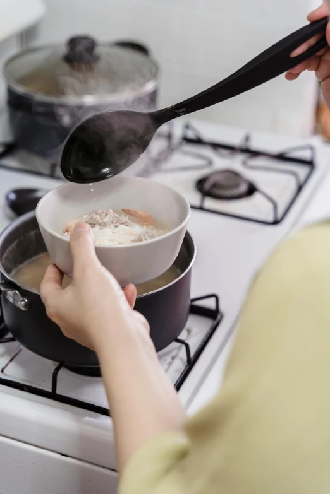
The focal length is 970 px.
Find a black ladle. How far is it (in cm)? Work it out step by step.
Location: (138, 129)
Opposite edges: (62, 169), (324, 33)
Size in pixels = √((324 - 62)² + (169 - 33)²) = 295 px
Physical size ≈ 31.1 cm
Distance from the camera = focal length × physical size / size in pixels = 970 × 31.1 / 295 = 102.3 cm
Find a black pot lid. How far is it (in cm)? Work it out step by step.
Location: (81, 71)
Opposite edges: (4, 72), (157, 70)
Size in pixels = √((157 - 4)² + (72 - 70)²) = 153 px
Physical size ≈ 21.9 cm
Distance from the camera = focal length × physical size / size in pixels = 970 × 21.9 / 153 = 138.8 cm
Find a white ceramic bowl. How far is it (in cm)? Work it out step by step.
Location: (117, 199)
Opposite edges: (36, 213), (184, 233)
Size in pixels = √((184 - 36)² + (233 - 213)²) = 149 px
Physical size ≈ 15.1 cm
Distance from the camera = focal length × physical size / size in pixels = 970 × 15.1 / 149 = 98.3 cm
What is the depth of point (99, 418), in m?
0.96
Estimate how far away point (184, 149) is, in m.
1.51
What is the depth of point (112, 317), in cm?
83.3
